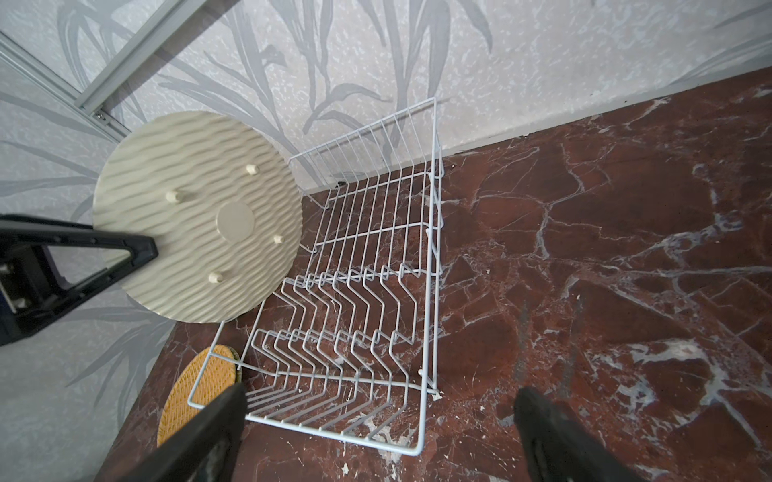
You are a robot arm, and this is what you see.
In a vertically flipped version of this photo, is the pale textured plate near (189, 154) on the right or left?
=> Left.
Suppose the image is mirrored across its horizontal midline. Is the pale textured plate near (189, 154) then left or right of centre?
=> Left.
